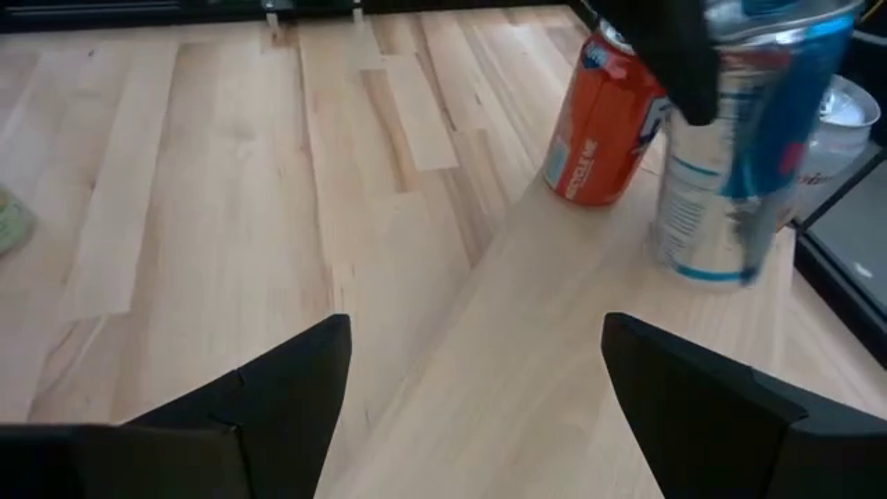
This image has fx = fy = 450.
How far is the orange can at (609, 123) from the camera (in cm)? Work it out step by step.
Real size: about 6.2 cm
Opposite edges: (565, 100), (648, 144)
Apparent size = sqrt((648 - 565)^2 + (144 - 100)^2) = 94 px
Distance from the camera = focal length * real size / apparent size = 450 * 6.2 / 94 = 29.7 cm
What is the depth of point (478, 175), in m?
0.426
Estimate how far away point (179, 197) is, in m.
0.385
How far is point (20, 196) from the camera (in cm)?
37.3
